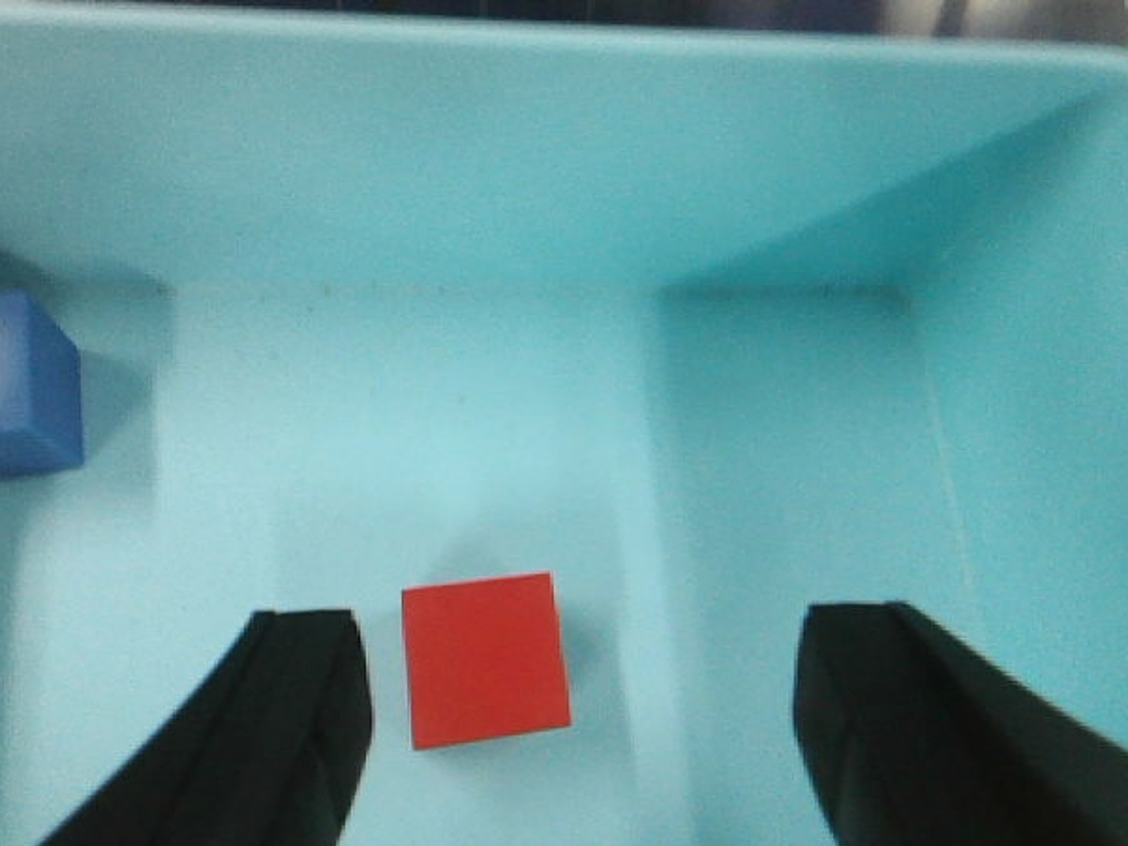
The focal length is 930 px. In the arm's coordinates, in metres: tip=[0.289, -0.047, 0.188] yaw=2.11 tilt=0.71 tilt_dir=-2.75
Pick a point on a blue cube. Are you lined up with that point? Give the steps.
Blue cube: pixel (12, 385)
Spot straight below the gripper: (504, 686)
Gap right in the picture ≈ -0.116 m
Gap up in the picture ≈ 0.066 m
Picture right, in the arm's axes = (cos(yaw), sin(yaw)) = (cos(2.11), sin(2.11)) = (-0.513, 0.858)
Picture up, in the arm's axes = (-sin(yaw), cos(yaw)) = (-0.858, -0.513)
Move = gap right × picture right + gap up × picture up = -0.116 × (-0.513, 0.858) + 0.066 × (-0.858, -0.513) = (0.003, -0.133) m
Goal = tip + move = (0.289, -0.047) + (0.003, -0.133) = (0.292, -0.180) m
Distance to move = √(0.003² + (-0.133)²) = 0.133 m
Lined up (within 0.02 m)? 0.133 ≥ 0.02, so no
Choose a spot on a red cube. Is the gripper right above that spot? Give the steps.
Red cube: pixel (487, 657)
Spot straight below the gripper: (504, 686)
Gap right in the picture ≈ -0.004 m
Gap up in the picture ≈ 0.006 m
Picture right, in the arm's axes = (cos(yaw), sin(yaw)) = (cos(2.11), sin(2.11)) = (-0.513, 0.858)
Picture up, in the arm's axes = (-sin(yaw), cos(yaw)) = (-0.858, -0.513)
Move = gap right × picture right + gap up × picture up = -0.004 × (-0.513, 0.858) + 0.006 × (-0.858, -0.513) = (-0.003, -0.007) m
Goal = tip + move = (0.289, -0.047) + (-0.003, -0.007) = (0.286, -0.054) m
Distance to move = √((-0.003)² + (-0.007)²) = 0.008 m
Lined up (within 0.02 m)? 0.008 < 0.02, so yes
